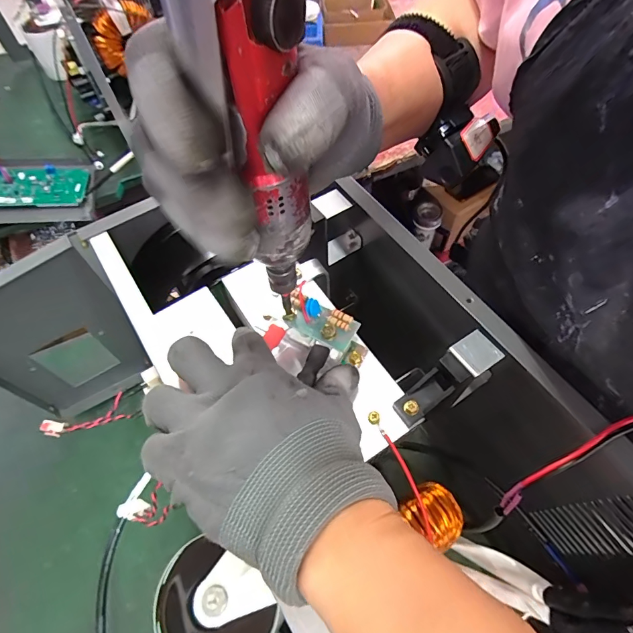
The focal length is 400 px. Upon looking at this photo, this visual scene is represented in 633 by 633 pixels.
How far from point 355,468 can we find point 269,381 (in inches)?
2.54

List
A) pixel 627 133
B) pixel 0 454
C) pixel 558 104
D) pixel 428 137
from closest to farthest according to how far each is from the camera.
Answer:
pixel 627 133 < pixel 558 104 < pixel 428 137 < pixel 0 454

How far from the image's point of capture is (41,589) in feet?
1.294

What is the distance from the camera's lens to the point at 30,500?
42.4cm

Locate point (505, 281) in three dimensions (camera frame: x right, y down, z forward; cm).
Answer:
(14.3, -2.6, 30.1)

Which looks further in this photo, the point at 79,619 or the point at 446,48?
the point at 79,619

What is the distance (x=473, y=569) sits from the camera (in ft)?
1.052

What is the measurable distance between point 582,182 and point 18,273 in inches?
14.57

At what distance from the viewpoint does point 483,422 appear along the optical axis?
371 millimetres

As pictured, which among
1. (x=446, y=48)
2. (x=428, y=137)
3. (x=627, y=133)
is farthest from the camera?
(x=428, y=137)

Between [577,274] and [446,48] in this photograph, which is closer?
[577,274]

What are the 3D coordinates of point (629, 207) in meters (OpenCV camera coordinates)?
(0.126, -0.044, 0.160)

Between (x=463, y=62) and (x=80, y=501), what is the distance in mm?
544

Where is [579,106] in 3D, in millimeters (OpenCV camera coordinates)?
(110, -87, 165)

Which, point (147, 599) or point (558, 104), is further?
point (147, 599)

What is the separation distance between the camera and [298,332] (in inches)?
11.64

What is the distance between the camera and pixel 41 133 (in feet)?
2.675

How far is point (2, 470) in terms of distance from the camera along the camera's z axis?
1.405ft

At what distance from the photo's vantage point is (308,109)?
0.131 m

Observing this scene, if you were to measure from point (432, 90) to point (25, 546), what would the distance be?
556 mm

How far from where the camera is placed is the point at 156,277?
1.283 ft

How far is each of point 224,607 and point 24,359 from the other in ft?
0.986

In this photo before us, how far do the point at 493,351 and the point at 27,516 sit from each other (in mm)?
488
